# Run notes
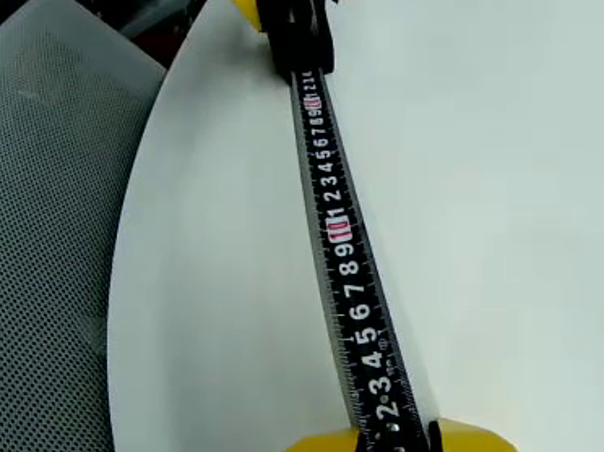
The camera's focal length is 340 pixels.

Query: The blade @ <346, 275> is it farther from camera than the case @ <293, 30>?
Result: no
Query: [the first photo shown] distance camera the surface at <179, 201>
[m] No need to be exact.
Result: 0.22 metres
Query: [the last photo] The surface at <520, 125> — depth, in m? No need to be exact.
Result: 0.17 metres
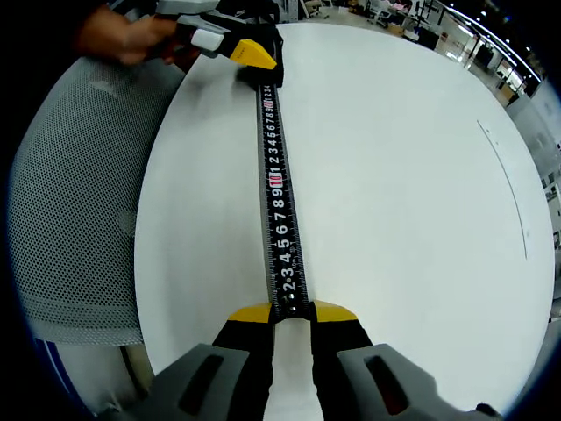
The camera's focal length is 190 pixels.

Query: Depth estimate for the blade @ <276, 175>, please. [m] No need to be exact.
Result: 0.14 metres
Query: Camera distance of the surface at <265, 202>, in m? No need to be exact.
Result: 0.14 metres
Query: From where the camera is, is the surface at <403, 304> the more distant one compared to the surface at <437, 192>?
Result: no
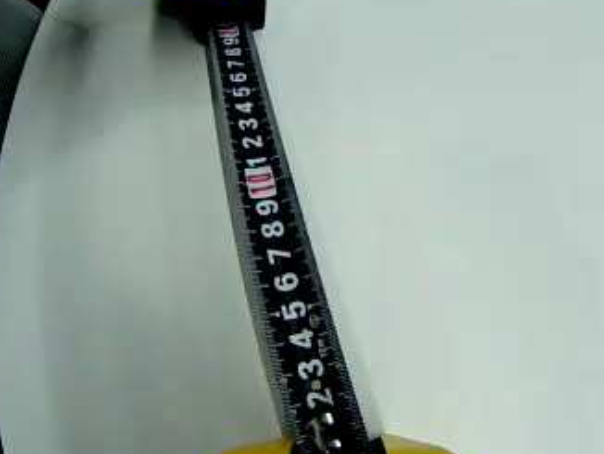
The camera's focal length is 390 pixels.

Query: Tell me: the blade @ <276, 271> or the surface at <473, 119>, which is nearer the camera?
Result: the blade @ <276, 271>
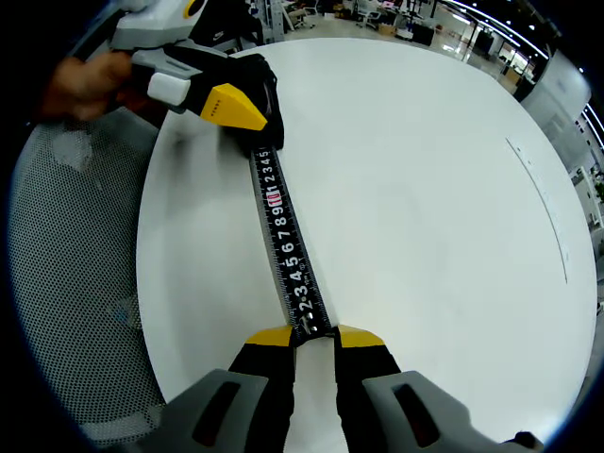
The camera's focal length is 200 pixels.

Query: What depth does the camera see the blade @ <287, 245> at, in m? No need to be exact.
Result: 0.13 metres
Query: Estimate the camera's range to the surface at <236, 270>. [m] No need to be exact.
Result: 0.14 metres
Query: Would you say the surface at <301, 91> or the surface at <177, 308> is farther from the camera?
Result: the surface at <301, 91>
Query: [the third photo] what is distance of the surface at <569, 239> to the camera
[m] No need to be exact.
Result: 0.14 metres
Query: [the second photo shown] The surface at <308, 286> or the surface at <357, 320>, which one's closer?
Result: the surface at <357, 320>
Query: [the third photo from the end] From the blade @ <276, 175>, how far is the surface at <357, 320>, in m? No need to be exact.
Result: 0.11 metres
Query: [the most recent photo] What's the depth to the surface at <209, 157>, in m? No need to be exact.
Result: 0.18 metres
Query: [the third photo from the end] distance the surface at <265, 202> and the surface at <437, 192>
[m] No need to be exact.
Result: 0.18 metres
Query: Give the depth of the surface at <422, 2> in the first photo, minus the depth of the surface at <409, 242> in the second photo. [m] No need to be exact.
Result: 0.15 metres
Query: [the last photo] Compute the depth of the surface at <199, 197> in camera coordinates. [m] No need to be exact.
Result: 0.16 metres
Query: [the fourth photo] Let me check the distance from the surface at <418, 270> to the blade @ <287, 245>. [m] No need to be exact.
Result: 0.10 metres
